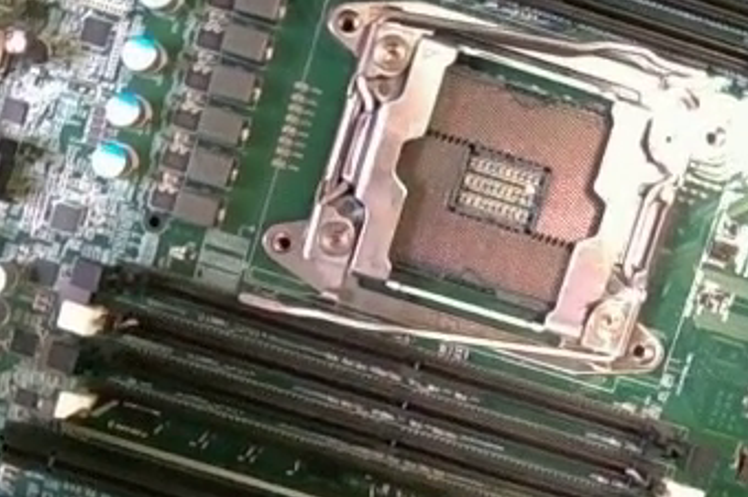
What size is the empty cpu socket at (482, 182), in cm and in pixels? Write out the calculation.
Physical span ≈ 5.1 cm
Edge pixels: (399, 161), (599, 212)
Span in the image = √((599 - 399)² + (212 - 161)²) = 206 px
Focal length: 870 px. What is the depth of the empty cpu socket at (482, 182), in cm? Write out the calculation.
Depth = focal length · physical span / span in the image = 870 · 5.1 / 206 = 21.5 cm
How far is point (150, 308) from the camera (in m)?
0.213
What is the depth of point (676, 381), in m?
0.217
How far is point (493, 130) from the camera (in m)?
0.211
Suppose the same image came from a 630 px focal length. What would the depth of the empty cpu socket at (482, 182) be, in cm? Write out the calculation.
Depth = focal length · physical span / span in the image = 630 · 5.1 / 206 = 15.6 cm
